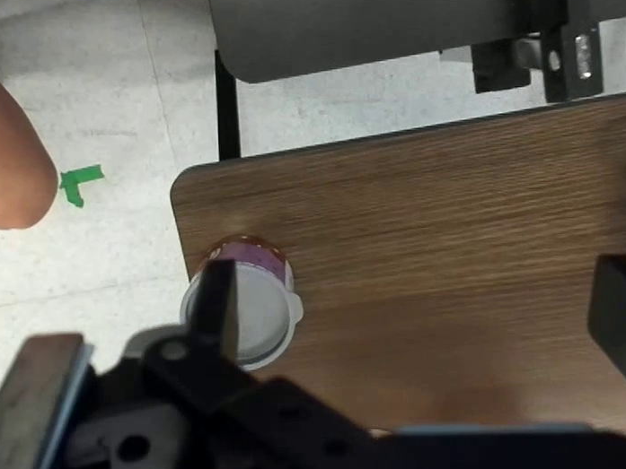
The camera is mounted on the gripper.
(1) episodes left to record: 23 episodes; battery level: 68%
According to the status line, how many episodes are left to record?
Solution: 23 episodes
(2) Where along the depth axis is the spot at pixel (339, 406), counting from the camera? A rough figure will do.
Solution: around 47 cm
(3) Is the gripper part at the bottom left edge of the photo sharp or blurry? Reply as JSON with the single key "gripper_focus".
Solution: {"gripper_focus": "blurry"}
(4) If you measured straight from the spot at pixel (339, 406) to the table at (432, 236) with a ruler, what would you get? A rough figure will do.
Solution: around 14 cm
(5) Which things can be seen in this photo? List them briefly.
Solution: Wood-grain tabletop, lidded container, tape, gripper parts, pale floor, bit of bare skin
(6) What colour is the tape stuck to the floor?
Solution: The tape on the floor is green.
